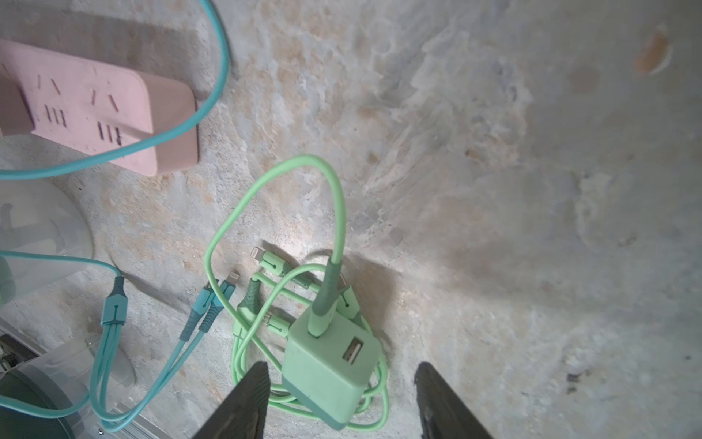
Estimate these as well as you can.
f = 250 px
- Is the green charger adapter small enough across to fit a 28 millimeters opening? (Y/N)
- N
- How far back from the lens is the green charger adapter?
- The camera sees the green charger adapter at a depth of 106 millimeters.
